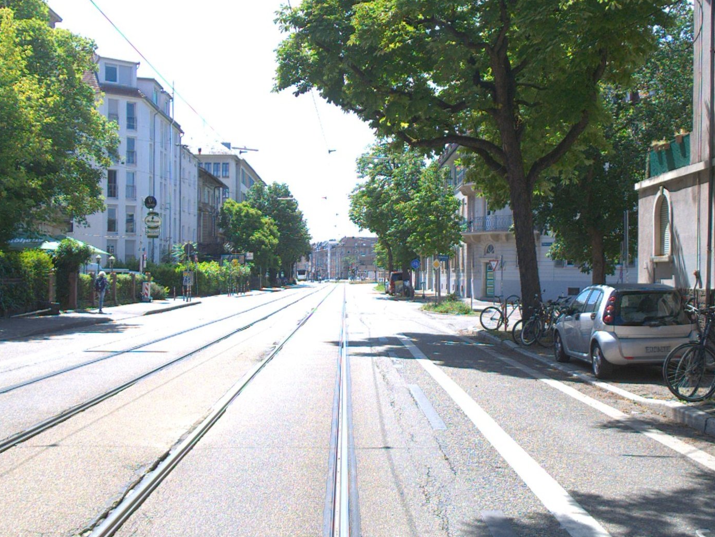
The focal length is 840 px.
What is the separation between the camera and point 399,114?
74.8ft

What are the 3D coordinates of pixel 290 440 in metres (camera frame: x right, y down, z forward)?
(-0.60, 1.47, 7.48)

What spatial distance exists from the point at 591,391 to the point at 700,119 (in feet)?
40.7

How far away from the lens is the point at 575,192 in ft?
118

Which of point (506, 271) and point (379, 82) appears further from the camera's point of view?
point (506, 271)

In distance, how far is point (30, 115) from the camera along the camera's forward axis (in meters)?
23.8

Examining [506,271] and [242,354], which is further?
[506,271]

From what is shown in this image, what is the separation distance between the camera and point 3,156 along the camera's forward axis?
77.4 feet

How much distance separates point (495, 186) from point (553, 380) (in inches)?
551

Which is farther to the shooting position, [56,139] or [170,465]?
[56,139]

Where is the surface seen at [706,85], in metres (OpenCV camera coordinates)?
(8.76, -4.37, 20.96)

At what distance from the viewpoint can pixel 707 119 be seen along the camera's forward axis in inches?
822

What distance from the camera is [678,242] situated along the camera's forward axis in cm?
2261

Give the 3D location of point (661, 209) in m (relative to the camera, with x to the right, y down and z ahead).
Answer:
(8.59, -1.58, 23.54)

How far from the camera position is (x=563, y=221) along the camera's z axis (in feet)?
120

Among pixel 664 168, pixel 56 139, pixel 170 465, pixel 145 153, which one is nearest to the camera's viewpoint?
pixel 170 465

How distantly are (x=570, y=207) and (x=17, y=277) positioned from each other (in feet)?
74.1

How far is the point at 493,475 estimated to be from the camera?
20.8 ft

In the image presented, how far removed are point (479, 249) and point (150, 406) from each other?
5037 cm

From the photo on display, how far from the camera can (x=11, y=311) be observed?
28.1 m

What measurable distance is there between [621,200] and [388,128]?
15.5 m

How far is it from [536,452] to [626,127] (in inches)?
1214

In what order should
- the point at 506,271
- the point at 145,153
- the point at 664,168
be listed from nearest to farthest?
the point at 664,168 → the point at 506,271 → the point at 145,153
